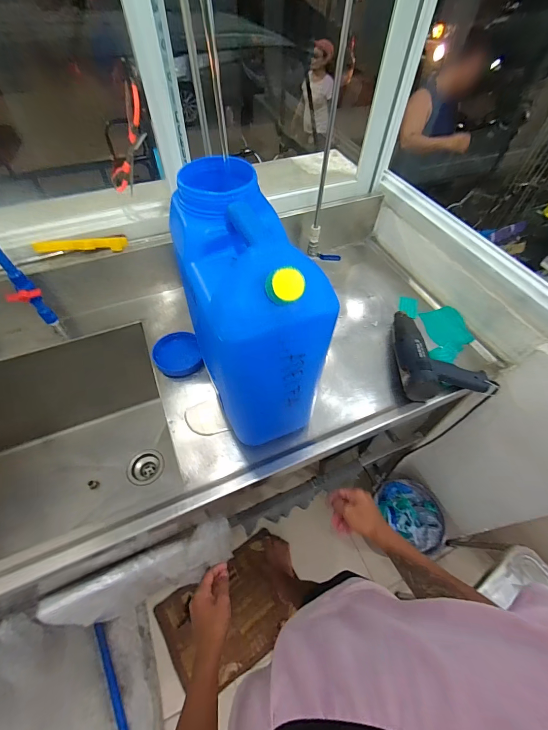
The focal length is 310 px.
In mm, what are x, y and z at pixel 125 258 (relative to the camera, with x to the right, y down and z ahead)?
(-363, -261, 759)

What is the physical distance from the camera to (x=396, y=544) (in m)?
0.506

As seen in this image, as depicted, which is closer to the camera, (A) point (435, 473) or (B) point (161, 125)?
(B) point (161, 125)

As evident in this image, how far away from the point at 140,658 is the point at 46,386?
985 mm

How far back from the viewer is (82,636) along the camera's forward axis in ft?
3.196

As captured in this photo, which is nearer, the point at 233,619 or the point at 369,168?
the point at 369,168

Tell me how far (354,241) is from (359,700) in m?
1.088

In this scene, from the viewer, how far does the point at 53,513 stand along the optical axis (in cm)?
90.6

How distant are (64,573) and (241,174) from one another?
101.5 centimetres

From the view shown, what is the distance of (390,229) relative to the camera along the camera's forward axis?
97.4 cm

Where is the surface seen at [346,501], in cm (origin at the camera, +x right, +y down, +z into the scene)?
(14.3, 26.8, 60.9)

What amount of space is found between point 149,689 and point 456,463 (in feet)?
4.061

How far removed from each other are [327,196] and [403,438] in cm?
93.7

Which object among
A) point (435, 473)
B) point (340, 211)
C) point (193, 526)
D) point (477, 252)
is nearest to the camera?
point (477, 252)

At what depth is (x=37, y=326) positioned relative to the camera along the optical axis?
804 mm

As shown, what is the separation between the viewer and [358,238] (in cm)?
105.0

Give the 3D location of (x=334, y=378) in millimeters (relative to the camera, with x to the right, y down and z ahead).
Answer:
(146, 33, 749)

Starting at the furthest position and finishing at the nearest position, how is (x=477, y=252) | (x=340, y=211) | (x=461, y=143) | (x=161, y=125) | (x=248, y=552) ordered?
(x=461, y=143) > (x=248, y=552) > (x=340, y=211) > (x=477, y=252) > (x=161, y=125)

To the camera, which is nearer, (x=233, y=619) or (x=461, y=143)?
(x=233, y=619)

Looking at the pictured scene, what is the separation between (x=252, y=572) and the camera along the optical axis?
1.222m

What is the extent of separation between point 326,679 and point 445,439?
92.8 centimetres

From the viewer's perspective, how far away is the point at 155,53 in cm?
56.6

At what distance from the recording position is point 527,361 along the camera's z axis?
2.241 feet
